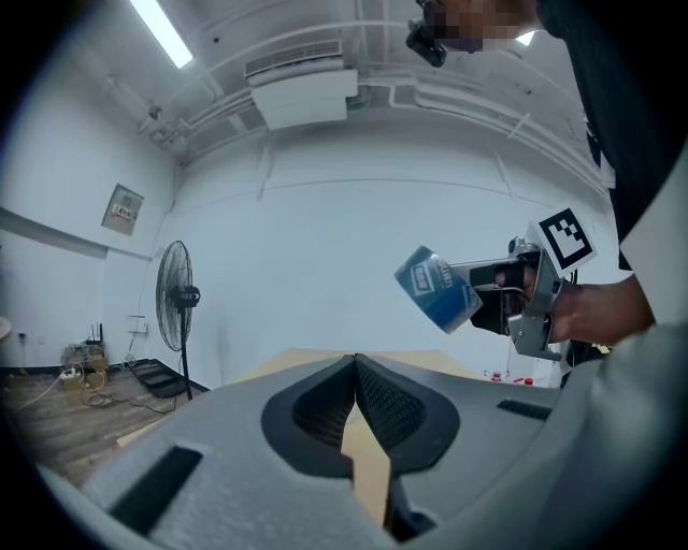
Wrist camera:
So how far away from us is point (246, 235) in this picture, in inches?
About 53.2 inches from the camera.

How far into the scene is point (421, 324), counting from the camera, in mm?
That's 1106 millimetres.

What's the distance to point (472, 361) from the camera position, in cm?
I'd estimate 101.5 centimetres.

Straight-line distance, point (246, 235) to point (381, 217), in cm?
Approximately 121.3 centimetres.

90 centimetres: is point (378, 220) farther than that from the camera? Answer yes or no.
yes

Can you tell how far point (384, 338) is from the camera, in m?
It's 1.118 metres away.

